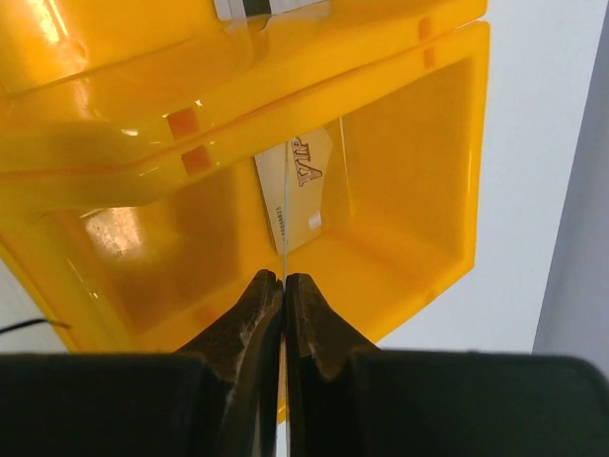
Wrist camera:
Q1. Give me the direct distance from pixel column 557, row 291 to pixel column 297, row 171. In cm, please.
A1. 47.8

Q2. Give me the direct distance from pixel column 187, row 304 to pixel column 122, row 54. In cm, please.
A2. 11.9

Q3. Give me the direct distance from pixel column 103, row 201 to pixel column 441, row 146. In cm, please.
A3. 13.7

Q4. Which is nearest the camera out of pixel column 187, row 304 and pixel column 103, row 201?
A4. pixel column 103, row 201

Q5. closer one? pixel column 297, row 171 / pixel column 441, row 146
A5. pixel column 441, row 146

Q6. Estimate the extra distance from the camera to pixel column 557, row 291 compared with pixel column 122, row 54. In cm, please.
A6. 39.6

